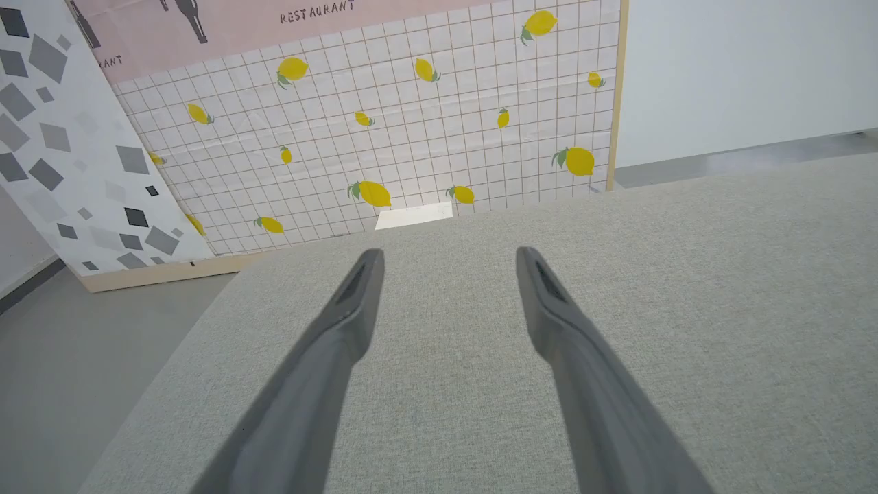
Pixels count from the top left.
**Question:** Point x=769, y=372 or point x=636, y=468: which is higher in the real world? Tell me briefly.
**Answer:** The one that's higher is point x=636, y=468.

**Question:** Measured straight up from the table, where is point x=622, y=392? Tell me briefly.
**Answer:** Relative to the table, the height of point x=622, y=392 is 16.4cm.

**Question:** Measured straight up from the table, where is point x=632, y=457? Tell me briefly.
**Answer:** Point x=632, y=457 is 16.4cm above the table.

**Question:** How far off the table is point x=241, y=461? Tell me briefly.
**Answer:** Point x=241, y=461 is 17.8cm above the table.

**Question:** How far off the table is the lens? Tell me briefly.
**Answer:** The camera is 22.8cm above the table.

